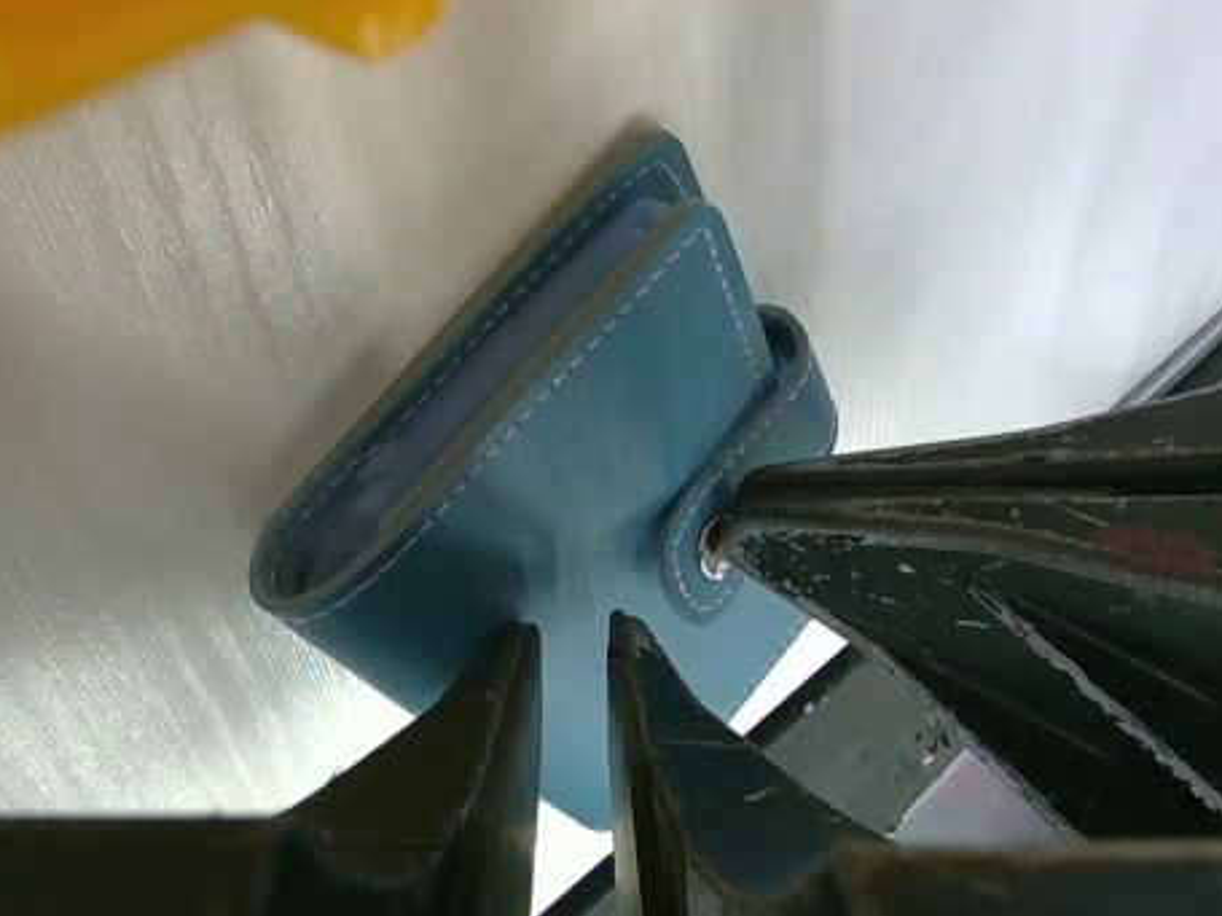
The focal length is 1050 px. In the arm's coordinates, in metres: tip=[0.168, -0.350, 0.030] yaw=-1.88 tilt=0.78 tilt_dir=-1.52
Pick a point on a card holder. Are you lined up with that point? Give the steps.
Card holder: at (541, 474)
Where the gripper would land, going straight down: (483, 578)
Offset right in the picture ≈ -0.002 m
Offset up in the picture ≈ 0.028 m
Picture right, in the arm's axes = (cos(yaw), sin(yaw)) = (cos(-1.88), sin(-1.88)) = (-0.304, -0.953)
Picture up, in the arm's axes = (-sin(yaw), cos(yaw)) = (0.953, -0.304)
Move = offset right * picture right + offset up * picture up = -0.002 * (-0.304, -0.953) + 0.028 * (0.953, -0.304) = (0.027, -0.007) m
Target = tip + move = (0.168, -0.350) + (0.027, -0.007) = (0.195, -0.357) m
Length of the move = sqrt(0.027^2 + (-0.007)^2) = 0.028 m
Lined up (within 0.02 m)? 0.028 >= 0.02, so no
